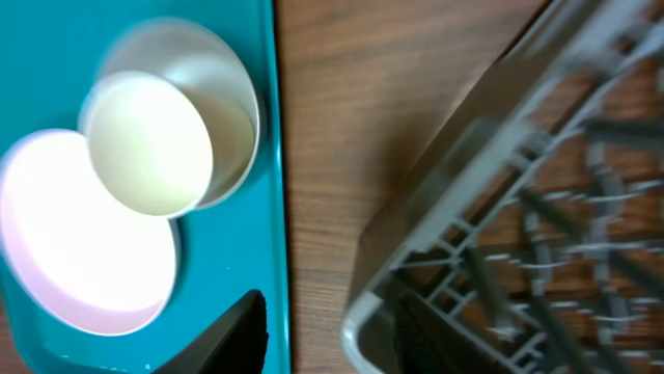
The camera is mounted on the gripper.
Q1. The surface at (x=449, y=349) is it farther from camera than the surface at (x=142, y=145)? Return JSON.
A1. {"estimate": false}

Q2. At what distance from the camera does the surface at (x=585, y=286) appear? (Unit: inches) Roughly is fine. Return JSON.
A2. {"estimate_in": 9}

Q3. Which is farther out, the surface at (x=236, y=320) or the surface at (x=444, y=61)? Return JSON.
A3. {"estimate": "surface at (x=444, y=61)"}

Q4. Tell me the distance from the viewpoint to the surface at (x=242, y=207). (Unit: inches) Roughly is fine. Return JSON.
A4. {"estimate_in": 11}

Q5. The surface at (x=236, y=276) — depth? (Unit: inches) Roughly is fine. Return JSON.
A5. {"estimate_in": 11}

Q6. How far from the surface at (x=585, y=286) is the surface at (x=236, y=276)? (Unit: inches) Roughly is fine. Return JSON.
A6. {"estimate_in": 10}

